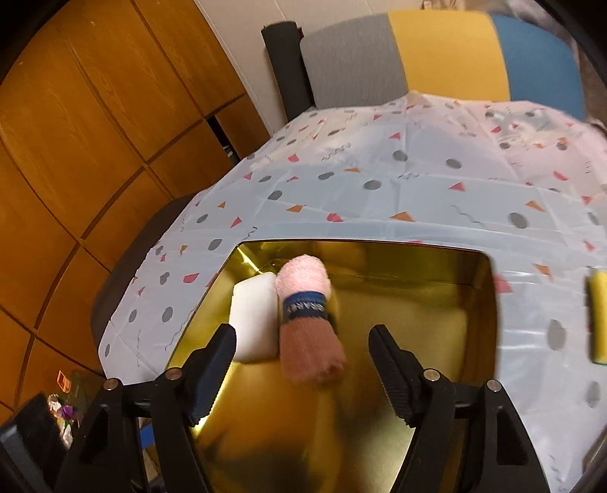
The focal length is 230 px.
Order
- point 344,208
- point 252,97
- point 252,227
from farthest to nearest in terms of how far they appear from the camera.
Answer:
point 252,97 > point 252,227 > point 344,208

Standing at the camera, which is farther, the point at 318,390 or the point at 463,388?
the point at 318,390

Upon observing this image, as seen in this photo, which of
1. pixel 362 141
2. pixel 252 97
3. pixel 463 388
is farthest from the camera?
pixel 252 97

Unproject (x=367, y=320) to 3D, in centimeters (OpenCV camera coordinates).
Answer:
(6.1, 5.3, 21.1)

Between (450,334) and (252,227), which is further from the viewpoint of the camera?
(252,227)

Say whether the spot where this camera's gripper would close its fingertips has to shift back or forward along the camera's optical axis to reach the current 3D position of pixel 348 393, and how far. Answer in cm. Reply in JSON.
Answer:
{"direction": "forward", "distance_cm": 4.6}

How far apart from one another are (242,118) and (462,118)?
1.078 meters

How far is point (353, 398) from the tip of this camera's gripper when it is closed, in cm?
9.6

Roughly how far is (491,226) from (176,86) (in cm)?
119.4

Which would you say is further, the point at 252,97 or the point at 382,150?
the point at 252,97

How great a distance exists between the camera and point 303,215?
0.344 m

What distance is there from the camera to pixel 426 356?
167 mm

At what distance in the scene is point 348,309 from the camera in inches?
8.88

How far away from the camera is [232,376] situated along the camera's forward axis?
8.83 inches

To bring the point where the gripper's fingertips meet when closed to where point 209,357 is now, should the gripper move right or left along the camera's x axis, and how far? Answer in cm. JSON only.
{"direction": "left", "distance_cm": 3.8}

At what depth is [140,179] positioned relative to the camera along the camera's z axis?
0.694 metres

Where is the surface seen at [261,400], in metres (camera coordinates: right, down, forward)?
(-0.039, 0.131, 0.197)

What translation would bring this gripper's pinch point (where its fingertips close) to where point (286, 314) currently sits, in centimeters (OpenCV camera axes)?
(-1.4, 0.6, 6.9)

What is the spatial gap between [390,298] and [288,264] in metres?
0.107

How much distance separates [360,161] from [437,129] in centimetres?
19.9

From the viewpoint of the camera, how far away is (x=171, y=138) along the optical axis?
2.520ft

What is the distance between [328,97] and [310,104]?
0.444 ft

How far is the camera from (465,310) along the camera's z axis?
0.173 meters

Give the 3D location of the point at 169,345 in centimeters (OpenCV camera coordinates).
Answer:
(-19.8, 12.0, 29.4)

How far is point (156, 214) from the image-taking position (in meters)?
0.710

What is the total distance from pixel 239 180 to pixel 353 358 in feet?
1.611

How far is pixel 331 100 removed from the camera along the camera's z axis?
28.95 inches
